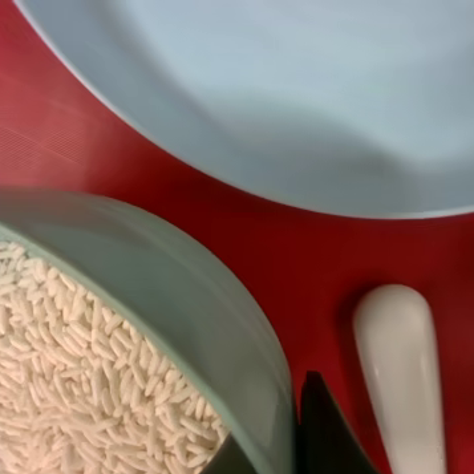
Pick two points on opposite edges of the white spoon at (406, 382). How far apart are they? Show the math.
Physical span ~ 2.0 cm
Opposite edges: (368, 389), (437, 377)
Span in the image = sqrt((437 - 368)**2 + (389 - 377)**2) = 70 px
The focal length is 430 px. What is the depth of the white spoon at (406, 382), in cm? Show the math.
Distance = focal length * physical span / span in the image = 430 * 2.0 / 70 = 12.3 cm
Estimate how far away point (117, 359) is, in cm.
11.4
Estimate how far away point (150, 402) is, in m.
0.115
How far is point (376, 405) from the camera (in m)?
0.125
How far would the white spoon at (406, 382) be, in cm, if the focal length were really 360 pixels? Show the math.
Distance = focal length * physical span / span in the image = 360 * 2.0 / 70 = 10.3 cm
